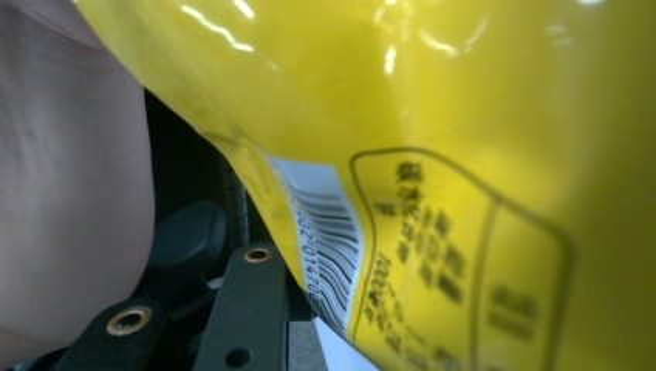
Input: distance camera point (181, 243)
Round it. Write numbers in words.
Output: eleven inches
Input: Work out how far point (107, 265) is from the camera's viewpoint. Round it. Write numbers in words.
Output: eight inches
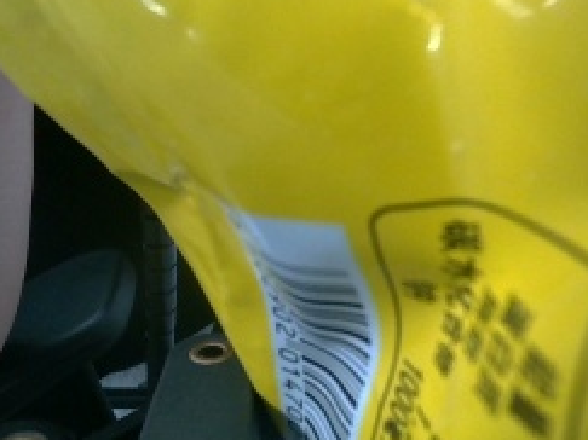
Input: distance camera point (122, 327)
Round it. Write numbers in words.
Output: eleven inches
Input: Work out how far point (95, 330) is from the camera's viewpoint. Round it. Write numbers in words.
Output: ten inches
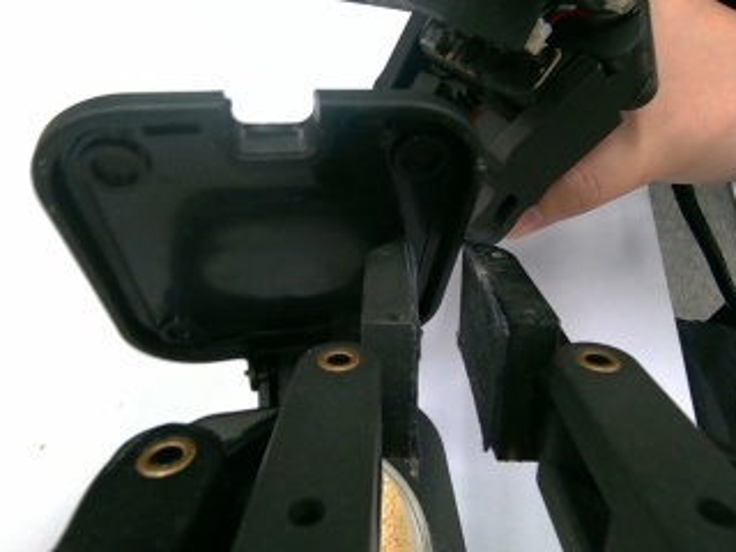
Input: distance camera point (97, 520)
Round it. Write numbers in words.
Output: two inches
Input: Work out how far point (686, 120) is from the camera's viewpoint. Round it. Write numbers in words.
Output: six inches
